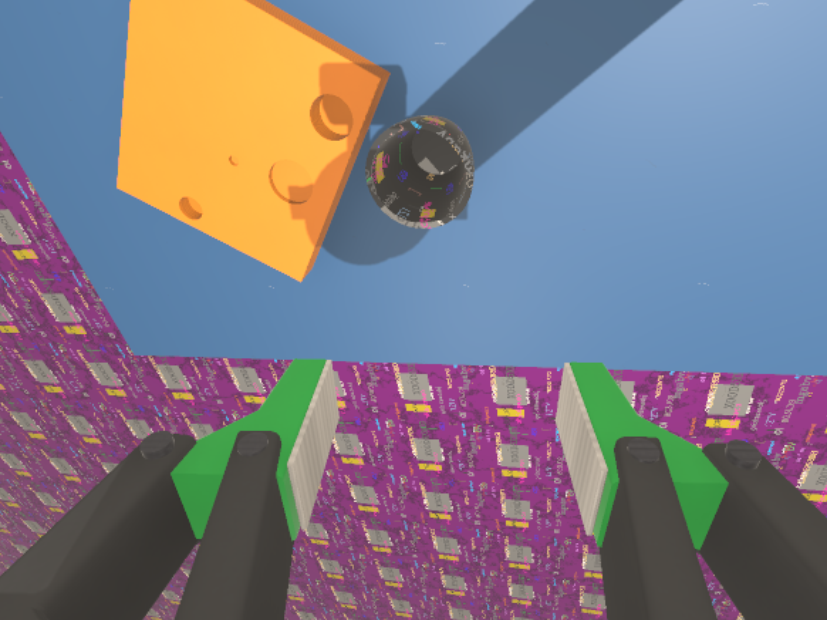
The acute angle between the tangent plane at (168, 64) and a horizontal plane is 0°.
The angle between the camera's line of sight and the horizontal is 52°.
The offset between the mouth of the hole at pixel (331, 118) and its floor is 0.019 m.
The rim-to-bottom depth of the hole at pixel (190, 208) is 0.014 m.
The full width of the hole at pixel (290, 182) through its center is 0.039 m.
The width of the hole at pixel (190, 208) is 0.022 m.
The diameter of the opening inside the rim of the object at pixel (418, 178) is 0.067 m.
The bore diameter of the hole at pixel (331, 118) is 0.034 m.
